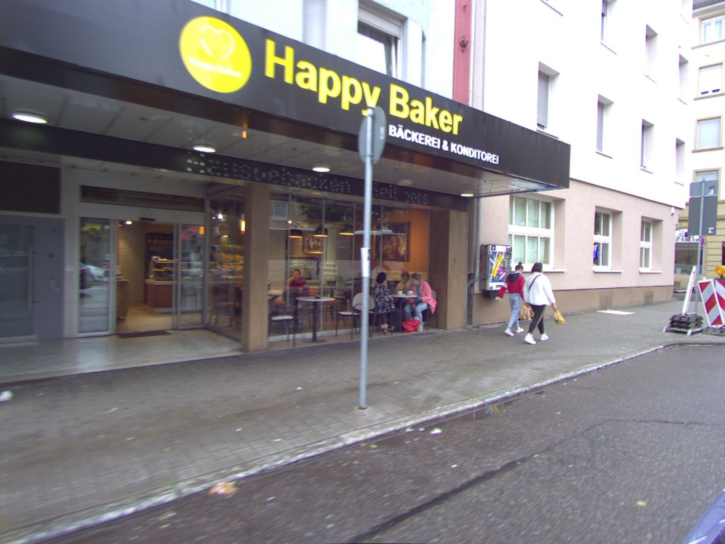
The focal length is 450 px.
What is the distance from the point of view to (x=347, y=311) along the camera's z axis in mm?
10225

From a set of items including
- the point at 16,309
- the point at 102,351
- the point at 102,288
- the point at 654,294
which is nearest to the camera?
the point at 102,351

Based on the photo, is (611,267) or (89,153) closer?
(89,153)

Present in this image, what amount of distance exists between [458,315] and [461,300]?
33 centimetres

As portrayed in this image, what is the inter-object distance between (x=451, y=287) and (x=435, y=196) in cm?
198

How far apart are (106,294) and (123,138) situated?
3929 mm

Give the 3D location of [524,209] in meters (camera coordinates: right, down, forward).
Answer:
(4.52, -1.66, 12.32)

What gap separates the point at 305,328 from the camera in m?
9.55

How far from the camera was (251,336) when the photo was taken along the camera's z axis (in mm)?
7231

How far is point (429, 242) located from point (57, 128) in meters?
7.19

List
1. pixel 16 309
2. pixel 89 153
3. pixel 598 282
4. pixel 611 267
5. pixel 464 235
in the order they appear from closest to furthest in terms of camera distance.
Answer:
pixel 89 153 → pixel 16 309 → pixel 464 235 → pixel 598 282 → pixel 611 267

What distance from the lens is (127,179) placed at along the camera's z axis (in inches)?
340

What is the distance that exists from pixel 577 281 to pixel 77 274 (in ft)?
41.3

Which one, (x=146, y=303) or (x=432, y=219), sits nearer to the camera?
(x=432, y=219)

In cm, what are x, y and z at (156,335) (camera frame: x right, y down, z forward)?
(-382, 113, 852)

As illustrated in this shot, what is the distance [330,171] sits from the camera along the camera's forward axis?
782 centimetres

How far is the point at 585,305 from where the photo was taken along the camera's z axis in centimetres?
1365

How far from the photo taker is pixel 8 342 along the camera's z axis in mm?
7620

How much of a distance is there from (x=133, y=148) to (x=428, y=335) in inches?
235

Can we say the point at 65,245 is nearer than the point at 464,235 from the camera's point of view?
Yes

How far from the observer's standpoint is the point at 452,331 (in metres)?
9.50

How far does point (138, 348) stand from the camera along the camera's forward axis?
23.8 ft

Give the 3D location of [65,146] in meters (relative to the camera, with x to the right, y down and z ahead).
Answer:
(-3.57, -1.46, 5.54)
